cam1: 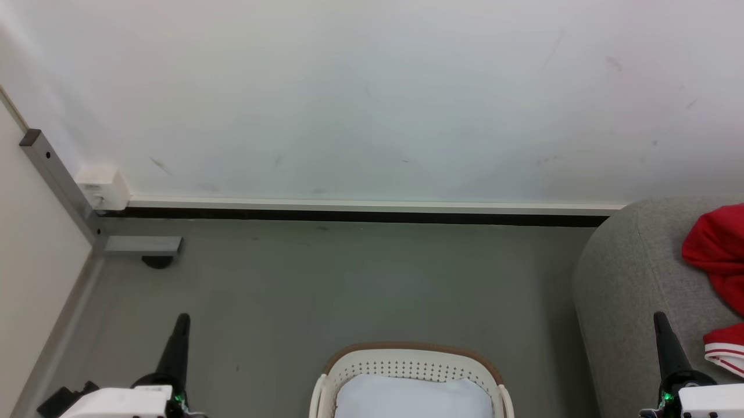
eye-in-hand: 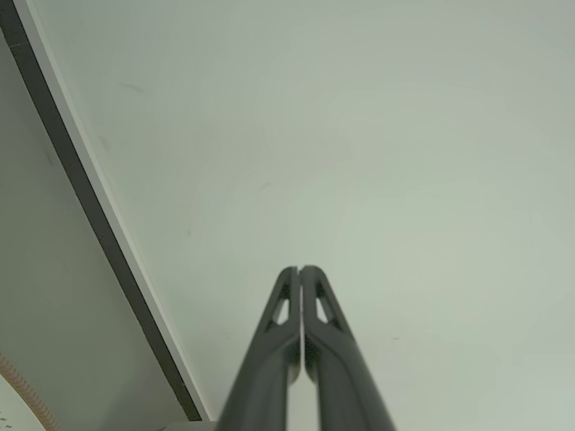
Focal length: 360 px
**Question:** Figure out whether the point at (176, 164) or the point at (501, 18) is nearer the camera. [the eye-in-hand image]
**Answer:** The point at (501, 18)

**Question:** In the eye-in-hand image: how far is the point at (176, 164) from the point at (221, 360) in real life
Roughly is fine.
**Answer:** 503 millimeters

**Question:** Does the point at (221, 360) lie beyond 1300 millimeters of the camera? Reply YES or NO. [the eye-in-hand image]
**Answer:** NO

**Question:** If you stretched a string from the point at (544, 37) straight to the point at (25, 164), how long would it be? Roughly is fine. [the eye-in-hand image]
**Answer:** 865 millimeters

